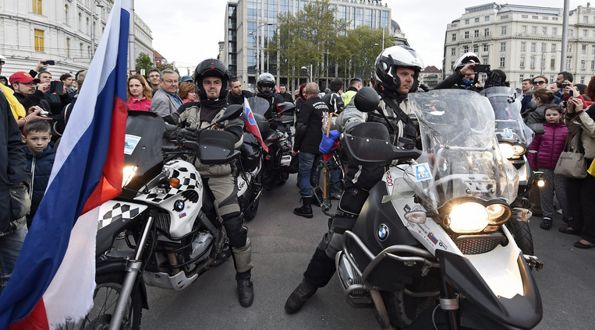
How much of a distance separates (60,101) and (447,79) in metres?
5.23

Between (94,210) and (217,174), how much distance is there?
1626 millimetres

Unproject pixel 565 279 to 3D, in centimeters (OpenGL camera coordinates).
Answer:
(253, -109, -379)

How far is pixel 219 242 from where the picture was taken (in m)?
3.28

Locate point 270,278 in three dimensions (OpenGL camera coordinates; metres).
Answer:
(-0.26, -1.07, -3.73)

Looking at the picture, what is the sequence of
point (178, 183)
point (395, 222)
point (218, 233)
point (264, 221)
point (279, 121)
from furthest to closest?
point (279, 121), point (264, 221), point (218, 233), point (178, 183), point (395, 222)

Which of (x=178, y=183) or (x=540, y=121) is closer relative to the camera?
(x=178, y=183)

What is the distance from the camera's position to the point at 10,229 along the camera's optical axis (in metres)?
2.39

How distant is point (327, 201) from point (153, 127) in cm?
387

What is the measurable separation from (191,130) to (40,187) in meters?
1.59

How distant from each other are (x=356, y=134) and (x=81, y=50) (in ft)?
192

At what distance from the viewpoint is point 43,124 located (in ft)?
11.2

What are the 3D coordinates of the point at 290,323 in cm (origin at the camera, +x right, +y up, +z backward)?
(-5, -118, -294)

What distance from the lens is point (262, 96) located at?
7369mm

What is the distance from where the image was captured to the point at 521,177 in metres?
4.02

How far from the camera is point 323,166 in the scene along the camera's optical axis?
6.39 metres

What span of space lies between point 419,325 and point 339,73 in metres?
57.7

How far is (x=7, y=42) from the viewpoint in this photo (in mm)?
39208

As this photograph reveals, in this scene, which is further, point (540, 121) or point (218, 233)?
point (540, 121)

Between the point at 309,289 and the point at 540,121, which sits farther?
the point at 540,121

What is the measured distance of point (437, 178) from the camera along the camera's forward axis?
1.80 meters

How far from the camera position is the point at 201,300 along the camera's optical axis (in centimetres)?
329

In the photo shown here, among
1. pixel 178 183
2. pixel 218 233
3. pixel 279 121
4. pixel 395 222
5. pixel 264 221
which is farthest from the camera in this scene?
pixel 279 121
